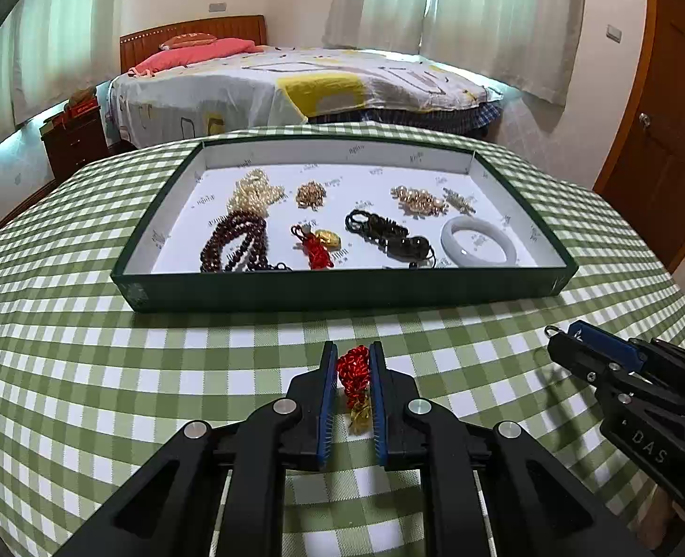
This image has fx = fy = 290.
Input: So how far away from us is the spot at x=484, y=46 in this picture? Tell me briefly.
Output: The depth of the spot at x=484, y=46 is 1035 millimeters.
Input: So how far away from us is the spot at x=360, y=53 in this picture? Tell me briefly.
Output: The depth of the spot at x=360, y=53 is 1448 millimeters.
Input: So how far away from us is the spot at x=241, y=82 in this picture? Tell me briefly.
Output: The depth of the spot at x=241, y=82 is 459 millimeters.
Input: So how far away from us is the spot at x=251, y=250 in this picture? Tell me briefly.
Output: The depth of the spot at x=251, y=250 is 202 millimeters.
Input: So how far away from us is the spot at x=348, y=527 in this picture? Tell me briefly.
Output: The depth of the spot at x=348, y=527 is 93 millimeters.
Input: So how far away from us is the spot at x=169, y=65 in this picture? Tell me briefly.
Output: The depth of the spot at x=169, y=65 is 1214 millimeters.
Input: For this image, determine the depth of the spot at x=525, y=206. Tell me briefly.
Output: The depth at the spot at x=525, y=206 is 235 millimeters.
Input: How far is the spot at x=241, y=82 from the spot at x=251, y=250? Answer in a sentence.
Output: Taking depth into account, the spot at x=241, y=82 and the spot at x=251, y=250 are 472 millimeters apart.
